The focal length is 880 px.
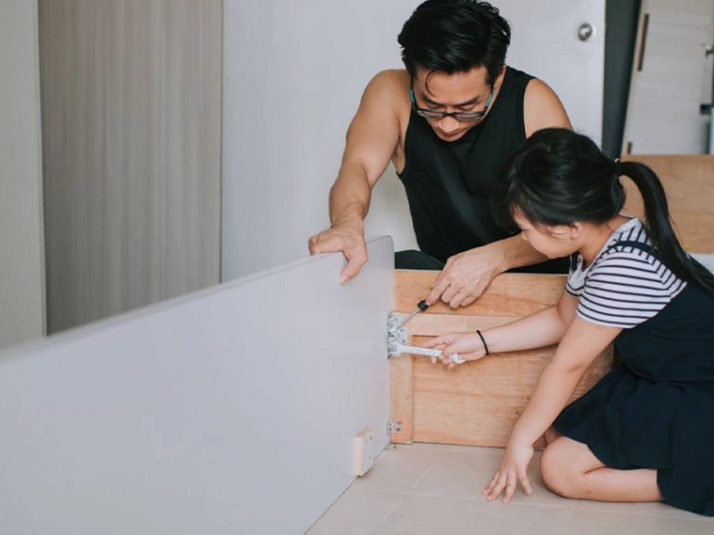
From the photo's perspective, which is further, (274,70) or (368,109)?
(274,70)

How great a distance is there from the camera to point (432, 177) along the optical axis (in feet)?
6.54

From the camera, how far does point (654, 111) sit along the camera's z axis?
3801mm

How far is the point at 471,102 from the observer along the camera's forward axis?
67.1 inches

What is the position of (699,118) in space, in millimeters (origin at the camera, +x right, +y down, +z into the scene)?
(1515, -662, 3861)

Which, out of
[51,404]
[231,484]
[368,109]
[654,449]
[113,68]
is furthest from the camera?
[113,68]

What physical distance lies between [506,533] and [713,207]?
1666 mm

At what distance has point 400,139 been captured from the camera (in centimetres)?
198

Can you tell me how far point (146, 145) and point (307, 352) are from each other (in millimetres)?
1443

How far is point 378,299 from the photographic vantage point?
5.46 ft

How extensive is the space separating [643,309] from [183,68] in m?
1.58

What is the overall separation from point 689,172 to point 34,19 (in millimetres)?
1944

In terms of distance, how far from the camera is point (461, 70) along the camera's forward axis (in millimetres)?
1636

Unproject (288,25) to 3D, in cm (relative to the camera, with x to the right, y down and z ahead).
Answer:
(-20, -70, 254)

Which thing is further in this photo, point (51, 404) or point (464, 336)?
point (464, 336)

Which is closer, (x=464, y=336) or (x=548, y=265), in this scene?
(x=464, y=336)

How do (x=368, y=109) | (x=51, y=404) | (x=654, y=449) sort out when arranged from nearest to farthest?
(x=51, y=404) → (x=654, y=449) → (x=368, y=109)

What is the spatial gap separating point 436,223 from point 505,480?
2.51 ft

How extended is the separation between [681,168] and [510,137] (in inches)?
39.4

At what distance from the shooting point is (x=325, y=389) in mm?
1379

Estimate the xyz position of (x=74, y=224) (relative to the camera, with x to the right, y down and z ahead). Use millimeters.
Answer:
(-835, -128, 2617)

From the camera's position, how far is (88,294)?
2.62m

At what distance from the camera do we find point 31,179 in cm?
246
